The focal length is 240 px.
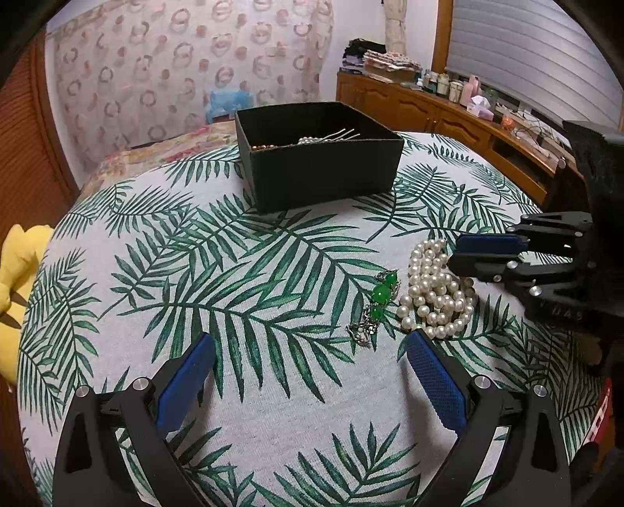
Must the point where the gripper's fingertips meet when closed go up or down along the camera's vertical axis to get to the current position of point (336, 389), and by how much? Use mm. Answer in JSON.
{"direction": "down", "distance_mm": 28}

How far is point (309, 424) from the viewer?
9.7 centimetres

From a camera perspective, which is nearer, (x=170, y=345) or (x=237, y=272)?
(x=170, y=345)

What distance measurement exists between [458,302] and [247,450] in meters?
0.15

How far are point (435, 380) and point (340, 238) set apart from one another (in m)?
0.12

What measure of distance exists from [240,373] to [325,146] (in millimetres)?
153

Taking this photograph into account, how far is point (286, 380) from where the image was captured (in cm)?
11.1

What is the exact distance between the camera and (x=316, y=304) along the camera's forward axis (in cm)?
14.0

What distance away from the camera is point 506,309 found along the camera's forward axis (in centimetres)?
13.9

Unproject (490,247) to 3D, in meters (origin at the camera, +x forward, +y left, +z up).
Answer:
(0.133, -0.123, 0.012)

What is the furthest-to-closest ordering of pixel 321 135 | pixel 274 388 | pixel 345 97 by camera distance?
pixel 345 97, pixel 321 135, pixel 274 388

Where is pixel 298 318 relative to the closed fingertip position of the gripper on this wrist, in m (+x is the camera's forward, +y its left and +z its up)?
(0.003, 0.007, 0.005)

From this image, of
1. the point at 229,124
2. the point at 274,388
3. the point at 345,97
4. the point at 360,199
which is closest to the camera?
the point at 274,388

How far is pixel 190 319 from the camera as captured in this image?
5.07 inches

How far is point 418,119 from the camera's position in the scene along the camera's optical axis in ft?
3.92

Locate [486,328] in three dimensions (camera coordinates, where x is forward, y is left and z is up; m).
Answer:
(0.130, -0.121, -0.043)

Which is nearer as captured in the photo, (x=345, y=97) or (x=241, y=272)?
(x=241, y=272)

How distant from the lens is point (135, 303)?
0.13 m

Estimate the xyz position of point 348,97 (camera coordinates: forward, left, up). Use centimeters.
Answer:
(171.3, -31.7, 147.5)

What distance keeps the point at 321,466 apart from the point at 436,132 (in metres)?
1.54

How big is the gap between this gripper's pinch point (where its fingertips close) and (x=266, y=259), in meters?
0.06

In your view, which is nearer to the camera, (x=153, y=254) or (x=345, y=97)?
(x=153, y=254)

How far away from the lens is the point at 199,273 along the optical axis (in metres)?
0.15

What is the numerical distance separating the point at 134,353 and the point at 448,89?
195.6 centimetres

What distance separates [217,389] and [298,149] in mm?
155

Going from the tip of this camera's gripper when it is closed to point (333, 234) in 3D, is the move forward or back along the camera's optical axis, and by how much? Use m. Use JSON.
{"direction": "forward", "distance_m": 0.046}

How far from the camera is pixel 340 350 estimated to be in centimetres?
12.3
